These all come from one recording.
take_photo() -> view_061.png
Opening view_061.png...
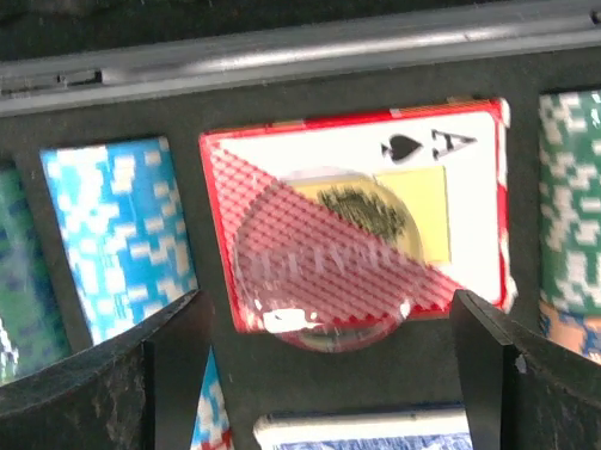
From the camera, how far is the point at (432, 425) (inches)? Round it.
The point at (432, 425) appears at a camera distance of 7 inches.

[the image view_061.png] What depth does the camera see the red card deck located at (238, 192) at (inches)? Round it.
The range from the camera to the red card deck located at (238, 192) is 6 inches.

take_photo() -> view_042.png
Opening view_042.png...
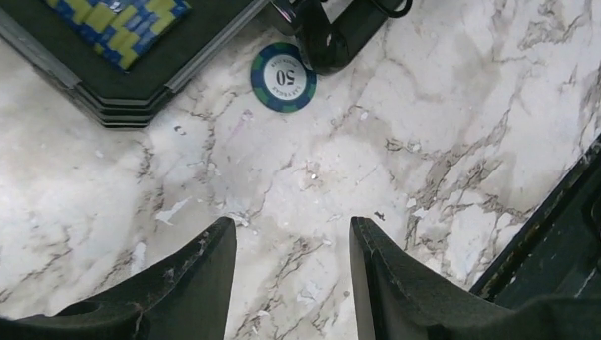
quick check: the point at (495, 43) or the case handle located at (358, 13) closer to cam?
Comparing how far the point at (495, 43) and the case handle located at (358, 13) are from the camera, the nearer is the case handle located at (358, 13).

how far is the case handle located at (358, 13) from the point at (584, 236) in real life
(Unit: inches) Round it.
The segment joining the point at (584, 236) and the case handle located at (358, 13) has a length of 11 inches.

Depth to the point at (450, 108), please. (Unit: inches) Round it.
In this image, the depth of the point at (450, 108) is roughly 12 inches.

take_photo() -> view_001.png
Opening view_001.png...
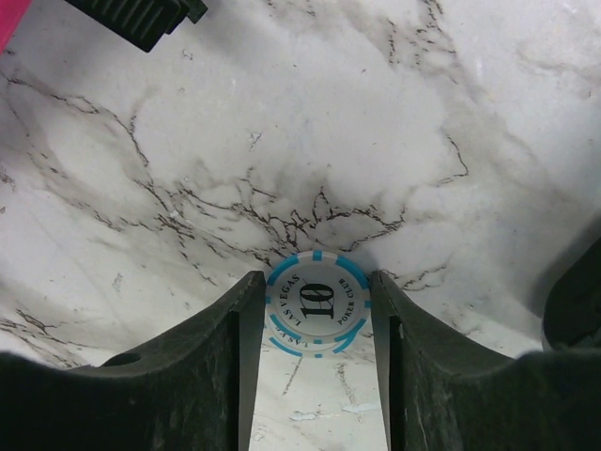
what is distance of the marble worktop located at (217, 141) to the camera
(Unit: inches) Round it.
In camera coordinates, the marble worktop located at (217, 141) has a depth of 5 inches.

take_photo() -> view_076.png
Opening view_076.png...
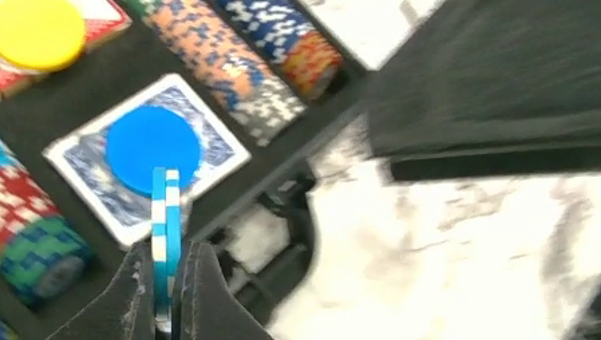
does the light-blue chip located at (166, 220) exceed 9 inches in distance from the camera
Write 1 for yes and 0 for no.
0

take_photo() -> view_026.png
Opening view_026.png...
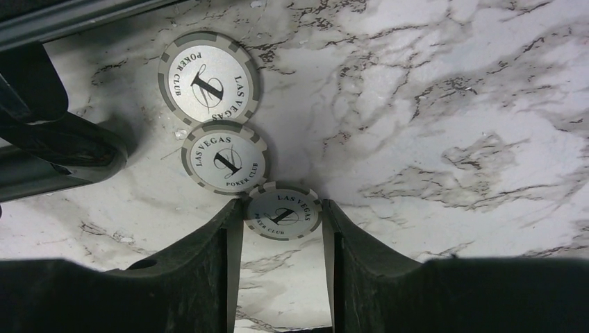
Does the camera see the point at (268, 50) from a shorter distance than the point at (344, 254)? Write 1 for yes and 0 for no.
0

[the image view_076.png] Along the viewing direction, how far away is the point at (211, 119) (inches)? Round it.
Looking through the camera, the point at (211, 119) is about 13 inches away.

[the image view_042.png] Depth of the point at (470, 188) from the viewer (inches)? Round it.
The distance between the lens and the point at (470, 188) is 12 inches.

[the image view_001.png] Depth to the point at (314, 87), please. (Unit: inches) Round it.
The point at (314, 87) is at a depth of 5 inches.

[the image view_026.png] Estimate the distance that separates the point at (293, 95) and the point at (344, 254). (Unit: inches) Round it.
distance from the point at (293, 95) to the point at (344, 254) is roughly 3 inches

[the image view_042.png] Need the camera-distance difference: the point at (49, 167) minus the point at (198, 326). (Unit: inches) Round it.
The extra depth of the point at (49, 167) over the point at (198, 326) is 4 inches.

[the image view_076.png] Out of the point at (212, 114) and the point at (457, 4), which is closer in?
Between the point at (212, 114) and the point at (457, 4), the one closer to the camera is the point at (457, 4).

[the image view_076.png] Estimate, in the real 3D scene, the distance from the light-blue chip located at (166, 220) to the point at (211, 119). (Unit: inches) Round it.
A straight line from the light-blue chip located at (166, 220) to the point at (211, 119) would be 8 inches long.

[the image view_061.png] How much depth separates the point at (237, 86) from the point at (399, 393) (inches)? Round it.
Seen from the camera, the point at (399, 393) lies further off than the point at (237, 86) by about 1 inch.

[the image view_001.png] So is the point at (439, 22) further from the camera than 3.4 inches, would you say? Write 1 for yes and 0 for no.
1

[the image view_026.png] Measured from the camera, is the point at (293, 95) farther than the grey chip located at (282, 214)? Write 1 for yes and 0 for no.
0

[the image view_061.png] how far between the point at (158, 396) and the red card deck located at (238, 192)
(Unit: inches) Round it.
distance from the point at (158, 396) to the red card deck located at (238, 192) is roughly 3 inches

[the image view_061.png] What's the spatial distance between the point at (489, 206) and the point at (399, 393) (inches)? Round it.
Taking depth into account, the point at (489, 206) and the point at (399, 393) are 3 inches apart.

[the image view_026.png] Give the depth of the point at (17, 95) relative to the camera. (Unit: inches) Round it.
The depth of the point at (17, 95) is 3 inches.

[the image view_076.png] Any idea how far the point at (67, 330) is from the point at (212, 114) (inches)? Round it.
The distance of the point at (67, 330) from the point at (212, 114) is about 10 inches.

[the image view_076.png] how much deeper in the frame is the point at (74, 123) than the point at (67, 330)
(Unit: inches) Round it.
Subtracting the depth of the point at (67, 330) from that of the point at (74, 123) gives 8 inches.

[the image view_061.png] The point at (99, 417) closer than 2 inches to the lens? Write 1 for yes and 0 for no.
0

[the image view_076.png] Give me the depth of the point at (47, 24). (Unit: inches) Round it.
In camera coordinates, the point at (47, 24) has a depth of 11 inches.

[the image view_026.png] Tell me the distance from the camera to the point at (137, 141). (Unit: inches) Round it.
The camera depth at the point at (137, 141) is 5 inches.

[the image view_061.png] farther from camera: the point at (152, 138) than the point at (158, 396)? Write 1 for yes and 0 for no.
1

